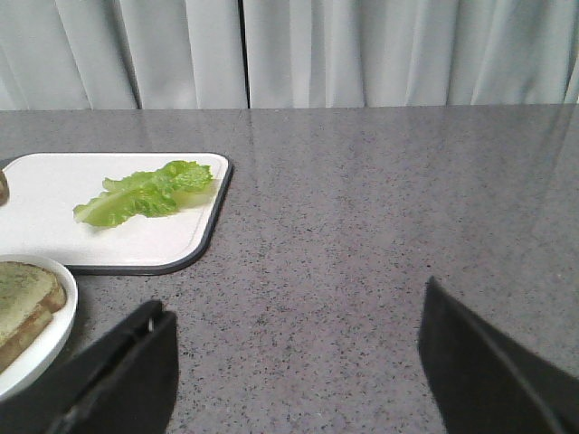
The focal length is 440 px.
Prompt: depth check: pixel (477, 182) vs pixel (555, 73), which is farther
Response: pixel (555, 73)

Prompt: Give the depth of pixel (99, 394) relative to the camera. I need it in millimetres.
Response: 76 mm

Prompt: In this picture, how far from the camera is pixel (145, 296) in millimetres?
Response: 404 mm

